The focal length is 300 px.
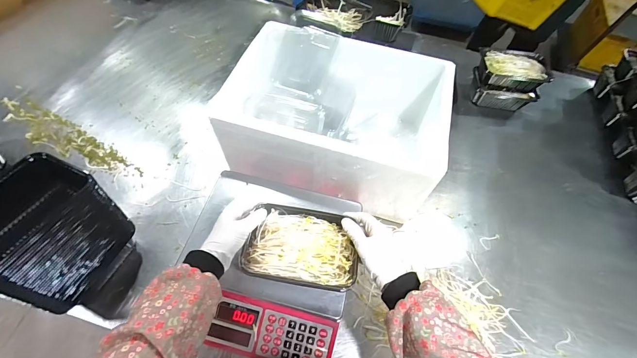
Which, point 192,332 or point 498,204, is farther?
point 498,204

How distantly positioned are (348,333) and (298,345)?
0.372 feet

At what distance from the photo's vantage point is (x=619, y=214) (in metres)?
0.730

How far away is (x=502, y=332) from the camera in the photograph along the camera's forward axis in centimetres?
58.8

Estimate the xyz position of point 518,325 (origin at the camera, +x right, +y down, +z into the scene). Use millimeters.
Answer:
(401, 293, 601)

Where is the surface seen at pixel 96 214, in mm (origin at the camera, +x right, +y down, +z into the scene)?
(-359, 58, 485)

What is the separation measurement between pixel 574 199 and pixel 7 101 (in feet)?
4.908

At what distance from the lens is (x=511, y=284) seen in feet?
2.135

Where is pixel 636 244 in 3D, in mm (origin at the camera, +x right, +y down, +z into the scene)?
(736, 151, 695)

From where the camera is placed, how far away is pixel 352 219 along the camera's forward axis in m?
0.509

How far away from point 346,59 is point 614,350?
824 mm

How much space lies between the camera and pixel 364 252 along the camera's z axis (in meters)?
0.456

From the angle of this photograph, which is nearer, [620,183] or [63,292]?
[63,292]

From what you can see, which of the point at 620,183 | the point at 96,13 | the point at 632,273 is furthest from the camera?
the point at 96,13

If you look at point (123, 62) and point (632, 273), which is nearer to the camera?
point (632, 273)

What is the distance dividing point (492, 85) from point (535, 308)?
57.1 cm

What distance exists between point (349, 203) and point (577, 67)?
2.319 meters

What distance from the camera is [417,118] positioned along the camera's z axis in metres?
0.757

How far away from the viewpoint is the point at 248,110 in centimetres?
67.9

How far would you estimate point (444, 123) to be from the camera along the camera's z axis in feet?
1.926

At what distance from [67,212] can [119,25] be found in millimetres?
911

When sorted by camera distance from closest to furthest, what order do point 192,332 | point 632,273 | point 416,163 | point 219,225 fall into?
point 192,332
point 219,225
point 416,163
point 632,273

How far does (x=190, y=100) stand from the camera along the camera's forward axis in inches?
33.93
